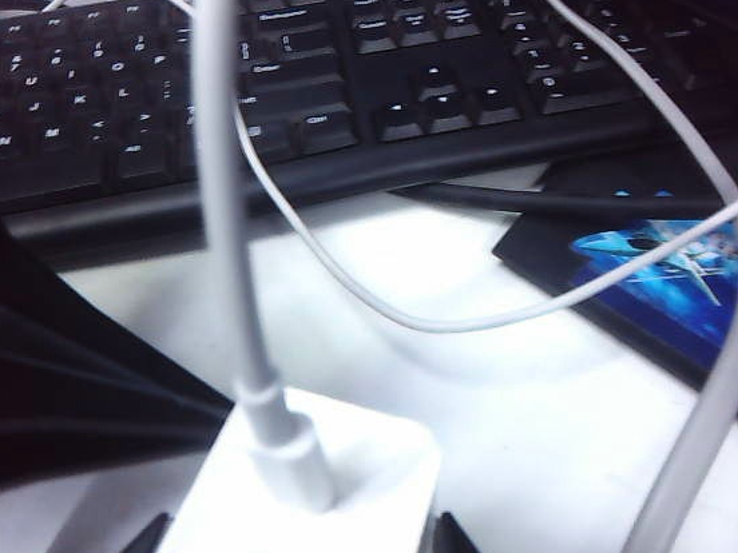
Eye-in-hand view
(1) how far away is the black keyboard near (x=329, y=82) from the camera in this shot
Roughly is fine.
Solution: 25cm
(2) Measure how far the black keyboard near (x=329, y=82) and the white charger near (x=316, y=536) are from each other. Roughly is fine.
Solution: 21cm
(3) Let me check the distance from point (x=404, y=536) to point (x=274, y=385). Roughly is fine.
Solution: 3cm
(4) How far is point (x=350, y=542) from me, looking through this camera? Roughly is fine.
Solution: 8cm
